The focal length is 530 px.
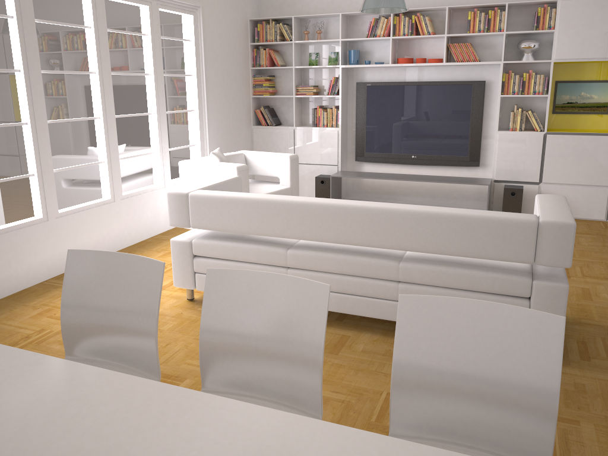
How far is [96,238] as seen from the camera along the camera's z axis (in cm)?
494

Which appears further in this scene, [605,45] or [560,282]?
[605,45]

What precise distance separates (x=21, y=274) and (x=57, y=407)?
3.20 m

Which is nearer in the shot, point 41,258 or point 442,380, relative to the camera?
point 442,380

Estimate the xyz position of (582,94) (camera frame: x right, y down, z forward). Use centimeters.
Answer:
(329, -145, 621)

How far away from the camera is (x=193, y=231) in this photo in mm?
3997

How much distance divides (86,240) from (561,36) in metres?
5.47

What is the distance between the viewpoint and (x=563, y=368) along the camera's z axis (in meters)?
2.98

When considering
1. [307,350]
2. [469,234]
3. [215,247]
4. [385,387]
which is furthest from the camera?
[215,247]

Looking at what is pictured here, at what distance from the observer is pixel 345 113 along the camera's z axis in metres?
7.27

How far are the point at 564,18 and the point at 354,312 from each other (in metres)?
4.54

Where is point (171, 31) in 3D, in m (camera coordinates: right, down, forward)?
(-1.46, -2.04, 5.80)

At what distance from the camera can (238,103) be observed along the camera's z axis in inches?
284

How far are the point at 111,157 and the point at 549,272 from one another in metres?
3.92

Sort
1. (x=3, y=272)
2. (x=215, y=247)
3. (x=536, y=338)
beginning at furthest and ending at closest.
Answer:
1. (x=3, y=272)
2. (x=215, y=247)
3. (x=536, y=338)

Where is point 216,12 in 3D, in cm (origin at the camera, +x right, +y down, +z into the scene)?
(-108, -253, 651)

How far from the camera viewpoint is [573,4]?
5.79 metres

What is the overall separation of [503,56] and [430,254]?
388 centimetres

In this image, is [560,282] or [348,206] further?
[348,206]

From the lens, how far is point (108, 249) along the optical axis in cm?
509

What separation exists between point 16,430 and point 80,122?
3.86 metres

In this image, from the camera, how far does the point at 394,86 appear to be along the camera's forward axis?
693cm

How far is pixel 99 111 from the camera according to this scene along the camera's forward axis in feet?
16.1
